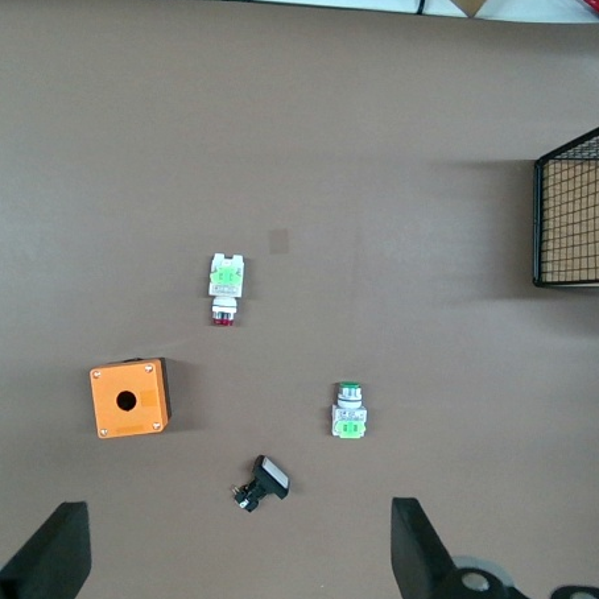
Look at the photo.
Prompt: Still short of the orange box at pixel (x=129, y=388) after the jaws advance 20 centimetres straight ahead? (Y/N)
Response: Y

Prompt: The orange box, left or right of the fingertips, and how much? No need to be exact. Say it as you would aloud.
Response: left by fifteen centimetres

